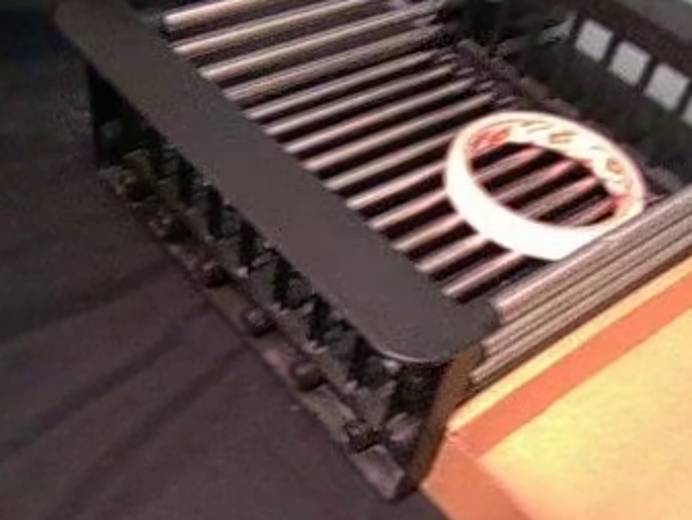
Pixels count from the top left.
<question>Depth reading at the spot at pixel <458, 38>? Roughly is fine.</question>
<answer>476 millimetres</answer>
<question>What is the depth value of the spot at pixel <62, 389>? Roughly is fine.</question>
<answer>293 millimetres</answer>
<question>Estimate the depth separation of the white tape at <547, 183> relative to the spot at pixel <68, 377>. Roughly is fine.</question>
<answer>112 millimetres</answer>
<question>So how far away from us is the black box at <253, 163> in this picture? Roughly is fine.</question>
<answer>265 millimetres</answer>
<question>Estimate the true distance between the white tape at <547, 183> and the black box at <253, 163>. Roughly is fine.</question>
<answer>195 millimetres</answer>
<question>Is the spot at pixel <288, 173> set back farther from the camera than the spot at pixel <103, 311>? Reply YES or NO.</question>
<answer>NO</answer>
